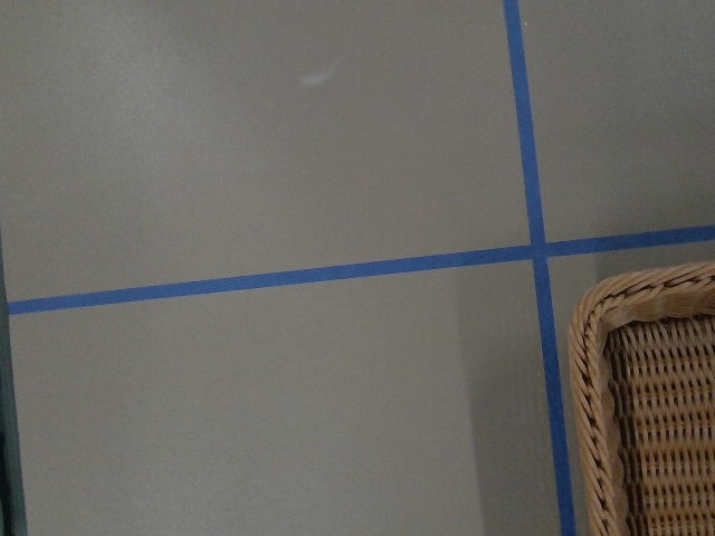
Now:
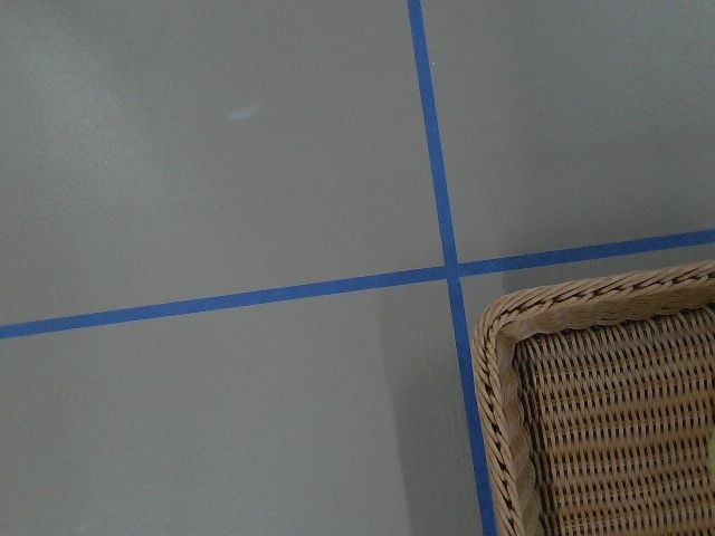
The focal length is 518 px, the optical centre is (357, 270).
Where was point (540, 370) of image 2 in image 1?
[634, 360]
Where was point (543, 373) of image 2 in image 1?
[638, 364]
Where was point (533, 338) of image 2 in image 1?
[628, 326]
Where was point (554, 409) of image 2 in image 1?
[649, 403]
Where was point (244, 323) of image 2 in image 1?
[312, 300]
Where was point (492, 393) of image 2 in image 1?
[590, 384]
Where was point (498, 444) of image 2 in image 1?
[595, 439]
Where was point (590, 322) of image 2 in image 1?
[693, 310]
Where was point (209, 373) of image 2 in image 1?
[275, 351]
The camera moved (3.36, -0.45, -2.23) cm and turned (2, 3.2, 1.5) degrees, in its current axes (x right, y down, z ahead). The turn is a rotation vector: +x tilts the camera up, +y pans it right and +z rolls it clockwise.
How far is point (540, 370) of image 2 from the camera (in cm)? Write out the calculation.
In image 1: (634, 360)
Lens distortion: small
Corrected for the turn = (634, 360) rotated by (-2, -3.2, -1.5) degrees = (602, 369)
Disparity in x = 602 - 540 = 62 px
Pixels from centre = 602 - 357 = 245 px
Depth = (focal length × move right - pixels from centre × move ahead) / disparity = (518 × 3.36 - 245 × (-2.23)) / 62 = (1740.48 - (-546.35)) / 62 = 2286.83 / 62 = 36.9 cm
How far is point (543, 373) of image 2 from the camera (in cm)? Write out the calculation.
In image 1: (638, 364)
Lens distortion: small
Corrected for the turn = (638, 364) rotated by (-2, -3.2, -1.5) degrees = (606, 373)
Disparity in x = 606 - 543 = 63 px
Pixels from centre = 606 - 357 = 249 px
Depth = (focal length × move right - pixels from centre × move ahead) / disparity = (518 × 3.36 - 249 × (-2.23)) / 63 = (1740.48 - (-555.27)) / 63 = 2295.75 / 63 = 36.4 cm
